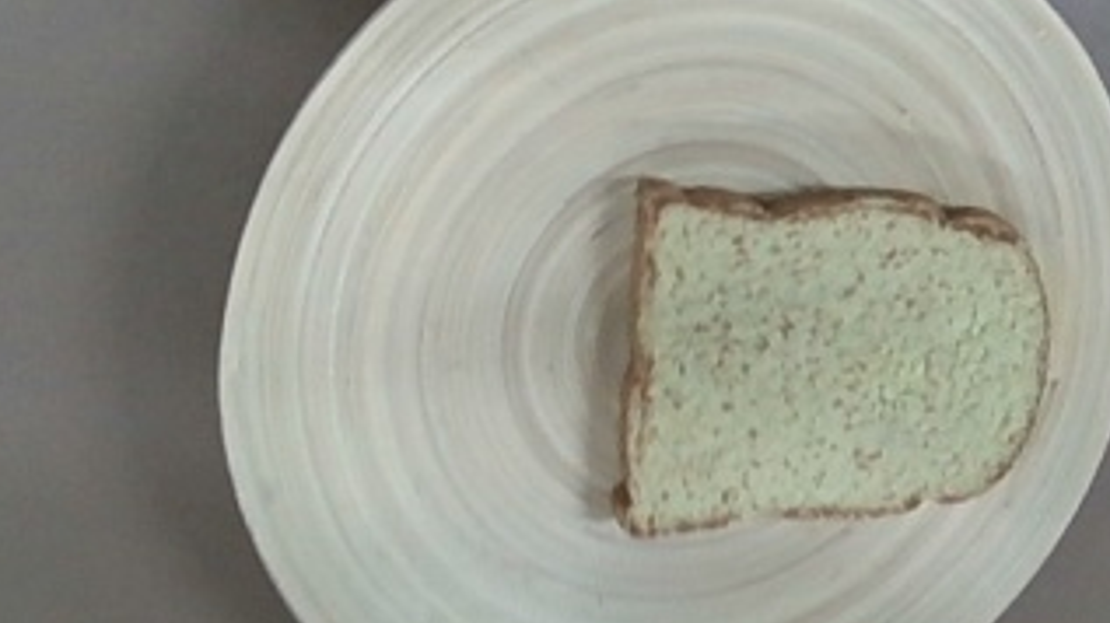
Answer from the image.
To retreat from the plate @ (737, 29), should a gripper at the image's centre head right or left in the picture?
left

Would the plate @ (737, 29) be right of centre in a horizontally flipped copy of this image?
no

